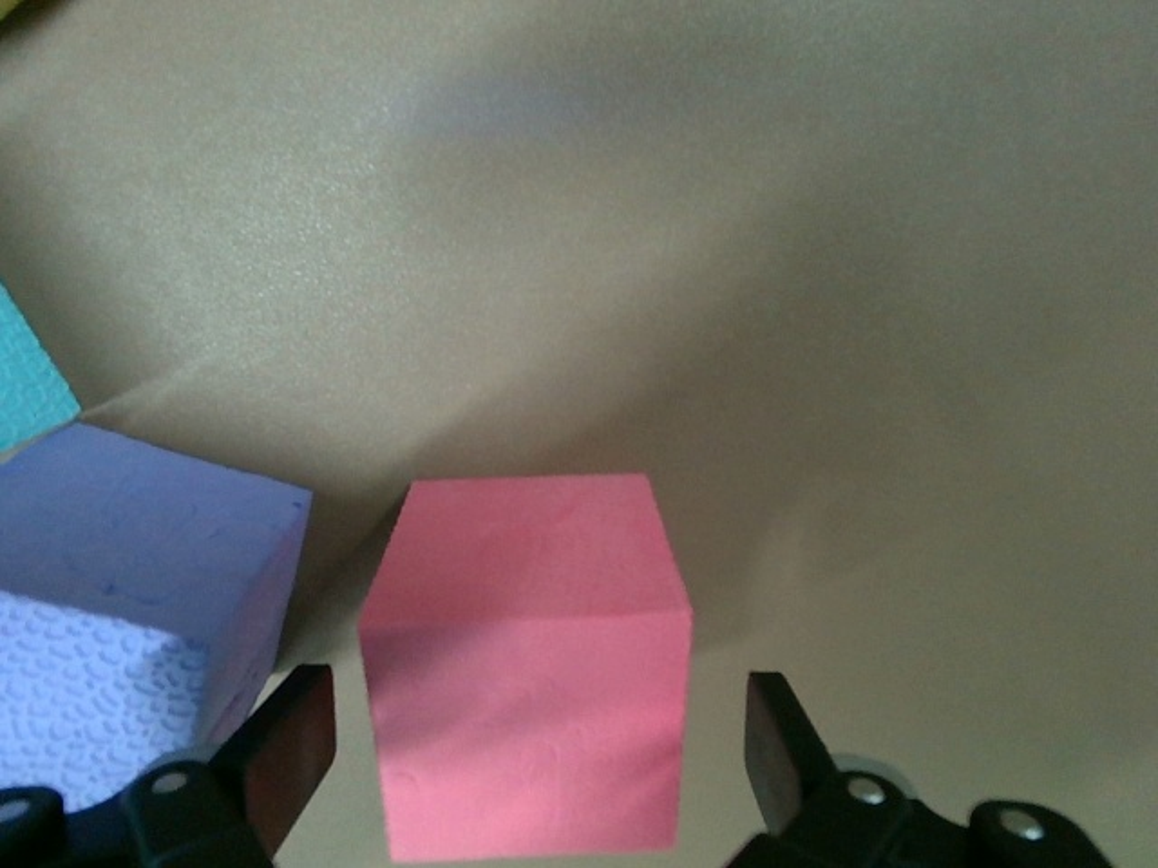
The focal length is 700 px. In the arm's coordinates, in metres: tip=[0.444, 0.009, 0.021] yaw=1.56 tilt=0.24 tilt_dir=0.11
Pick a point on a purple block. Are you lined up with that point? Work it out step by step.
Purple block: at (136, 599)
Going straight down, the gripper lands at: (540, 706)
Error right in the picture ≈ -0.070 m
Error up in the picture ≈ 0.046 m
Picture right, in the arm's axes = (cos(yaw), sin(yaw)) = (cos(1.56), sin(1.56)) = (0.011, 1.000)
Picture up, in the arm's axes = (-sin(yaw), cos(yaw)) = (-1.000, 0.011)
Move = error right · picture right + error up · picture up = -0.070 · (0.011, 1.000) + 0.046 · (-1.000, 0.011) = (-0.047, -0.069) m
Goal = tip + move = (0.444, 0.009) + (-0.047, -0.069) = (0.397, -0.060) m
Distance to move = √((-0.047)² + (-0.069)²) = 0.083 m
Lined up (within 0.02 m)? 0.083 ≥ 0.02, so no
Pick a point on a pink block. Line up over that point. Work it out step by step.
Pink block: at (527, 660)
Going straight down, the gripper lands at: (540, 706)
Error right in the picture ≈ 0.001 m
Error up in the picture ≈ 0.034 m
Picture right, in the arm's axes = (cos(yaw), sin(yaw)) = (cos(1.56), sin(1.56)) = (0.011, 1.000)
Picture up, in the arm's axes = (-sin(yaw), cos(yaw)) = (-1.000, 0.011)
Move = error right · picture right + error up · picture up = 0.001 · (0.011, 1.000) + 0.034 · (-1.000, 0.011) = (-0.034, 0.001) m
Goal = tip + move = (0.444, 0.009) + (-0.034, 0.001) = (0.410, 0.010) m
Distance to move = √((-0.034)² + 0.001²) = 0.034 m
Lined up already (within 0.02 m)? 0.034 ≥ 0.02, so no
